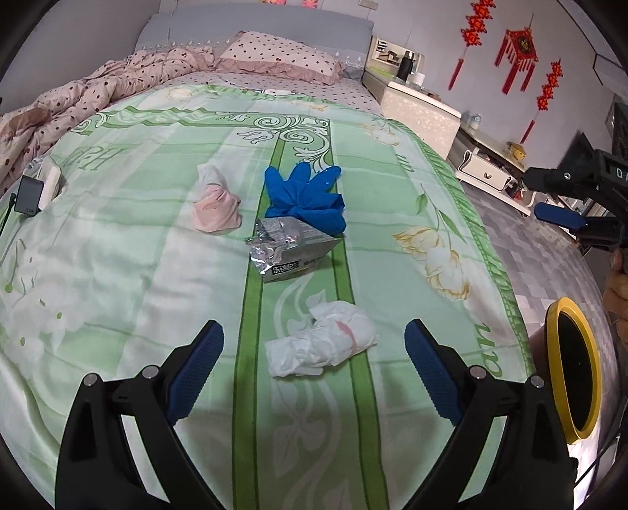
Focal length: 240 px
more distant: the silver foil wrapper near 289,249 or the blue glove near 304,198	blue glove
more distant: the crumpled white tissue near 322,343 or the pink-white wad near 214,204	pink-white wad
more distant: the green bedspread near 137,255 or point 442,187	point 442,187
